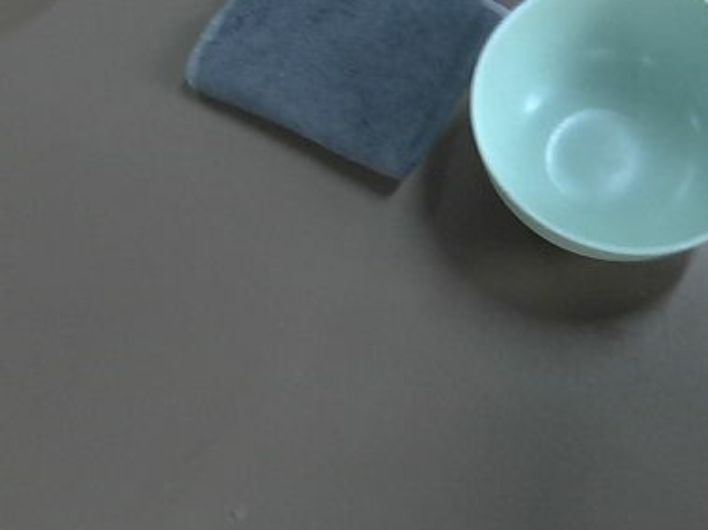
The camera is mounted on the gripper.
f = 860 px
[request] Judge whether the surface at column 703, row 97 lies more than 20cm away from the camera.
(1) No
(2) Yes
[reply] (2)
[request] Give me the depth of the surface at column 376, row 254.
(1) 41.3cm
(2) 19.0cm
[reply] (1)
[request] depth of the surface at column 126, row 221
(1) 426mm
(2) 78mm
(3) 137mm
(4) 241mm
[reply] (1)
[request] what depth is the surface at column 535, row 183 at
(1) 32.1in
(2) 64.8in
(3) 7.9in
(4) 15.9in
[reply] (4)
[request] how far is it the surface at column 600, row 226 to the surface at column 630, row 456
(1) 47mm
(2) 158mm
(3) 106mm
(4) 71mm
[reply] (3)
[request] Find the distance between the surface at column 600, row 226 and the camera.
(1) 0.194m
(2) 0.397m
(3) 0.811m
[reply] (2)
